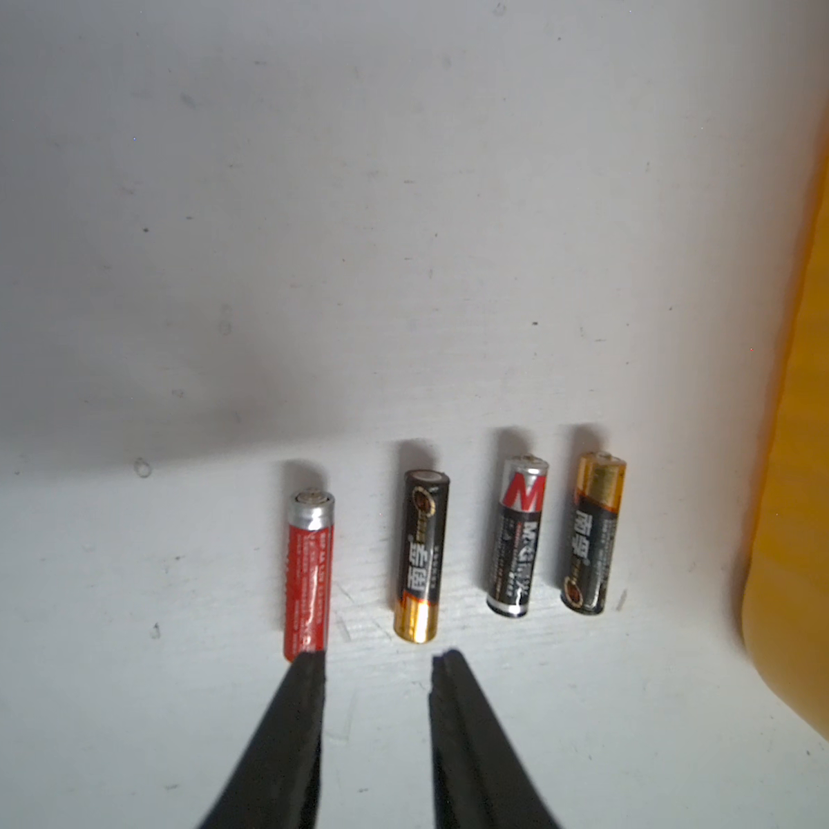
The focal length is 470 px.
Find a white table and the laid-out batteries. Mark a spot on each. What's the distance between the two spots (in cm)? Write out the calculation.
White table: pixel (47, 251), depth ~ 12.2 cm
Laid-out batteries: pixel (513, 536), depth ~ 14.5 cm
Offset in the image plane ~ 15.0 cm
Depth offset = 14.5 - 12.2 = 2.3 cm
Distance = sqrt(offset in the image plane**2 + depth offset**2) = sqrt(15.0**2 + 2.3**2) = 15.2 cm
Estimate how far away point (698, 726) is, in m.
0.184
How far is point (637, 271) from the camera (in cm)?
15.0
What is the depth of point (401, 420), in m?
0.145
